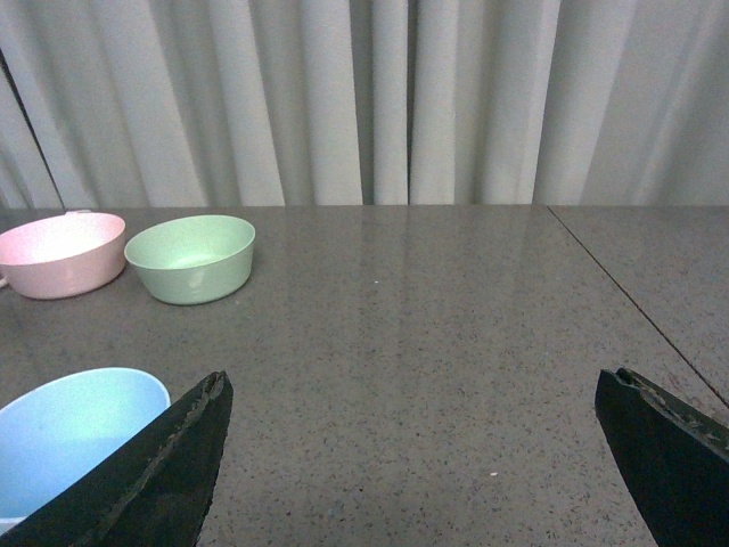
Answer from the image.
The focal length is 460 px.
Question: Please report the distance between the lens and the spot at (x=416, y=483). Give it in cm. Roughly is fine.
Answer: 25 centimeters.

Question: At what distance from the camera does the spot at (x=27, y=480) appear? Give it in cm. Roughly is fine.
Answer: 20 centimeters.

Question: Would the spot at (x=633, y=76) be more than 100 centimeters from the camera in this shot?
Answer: Nope.

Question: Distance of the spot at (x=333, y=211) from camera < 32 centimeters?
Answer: Nope.

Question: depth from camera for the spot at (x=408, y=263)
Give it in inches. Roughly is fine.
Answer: 19 inches.

